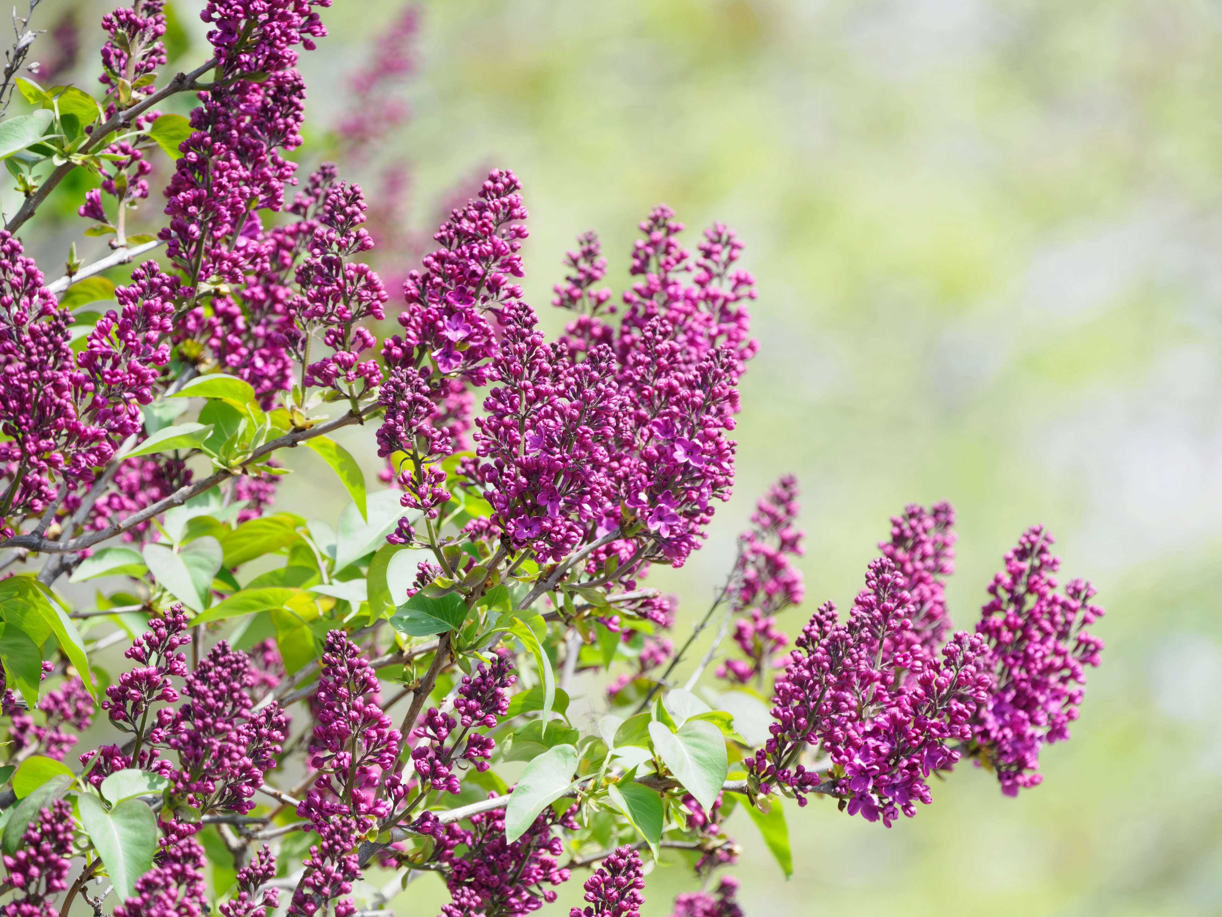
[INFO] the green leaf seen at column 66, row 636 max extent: 5.0 centimetres.
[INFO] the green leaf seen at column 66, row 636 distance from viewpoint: 58.8 centimetres.
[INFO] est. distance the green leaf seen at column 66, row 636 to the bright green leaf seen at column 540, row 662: 17.3 centimetres.
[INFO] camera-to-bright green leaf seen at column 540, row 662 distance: 56.9 centimetres.
